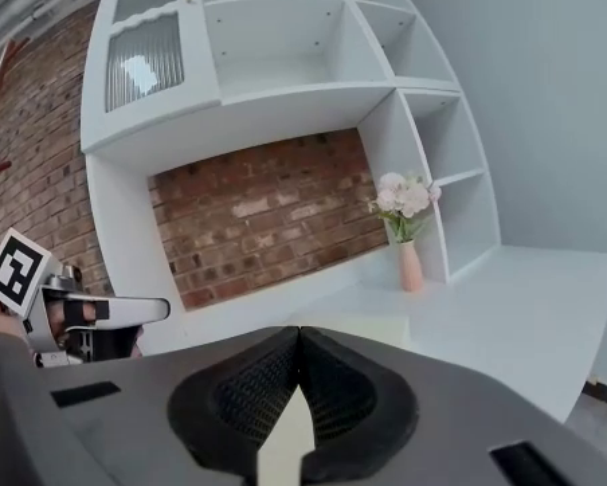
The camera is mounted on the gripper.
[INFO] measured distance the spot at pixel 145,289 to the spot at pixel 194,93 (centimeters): 43.0
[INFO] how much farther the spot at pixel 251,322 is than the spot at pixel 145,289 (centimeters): 19.7
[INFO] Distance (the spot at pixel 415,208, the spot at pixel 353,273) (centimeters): 32.5
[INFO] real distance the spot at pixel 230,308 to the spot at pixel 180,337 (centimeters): 16.5
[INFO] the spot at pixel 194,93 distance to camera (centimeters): 29.1
